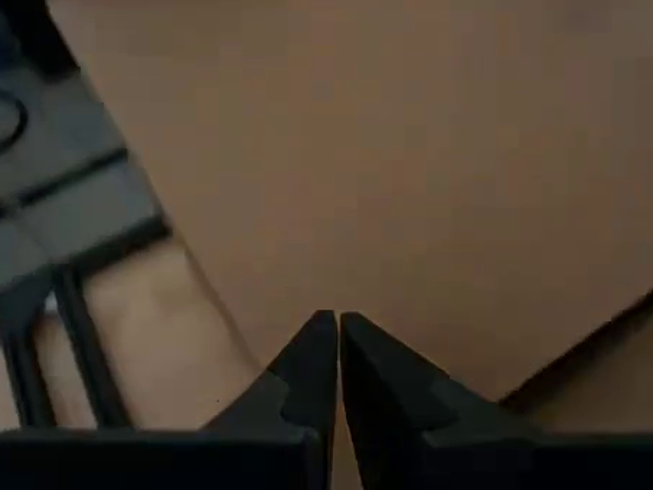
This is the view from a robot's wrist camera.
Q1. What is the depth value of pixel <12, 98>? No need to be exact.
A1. Around 178 centimetres

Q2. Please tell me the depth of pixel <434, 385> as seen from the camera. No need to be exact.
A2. Around 7 centimetres

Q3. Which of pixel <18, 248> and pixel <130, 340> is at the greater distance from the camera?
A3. Pixel <18, 248>

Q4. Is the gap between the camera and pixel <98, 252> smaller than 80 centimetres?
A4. Yes

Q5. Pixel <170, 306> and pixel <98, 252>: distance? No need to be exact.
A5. Around 11 centimetres

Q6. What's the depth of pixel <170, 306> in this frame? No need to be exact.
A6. Around 43 centimetres

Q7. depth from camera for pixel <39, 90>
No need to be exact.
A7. Around 181 centimetres

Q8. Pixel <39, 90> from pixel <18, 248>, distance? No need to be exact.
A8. Around 76 centimetres

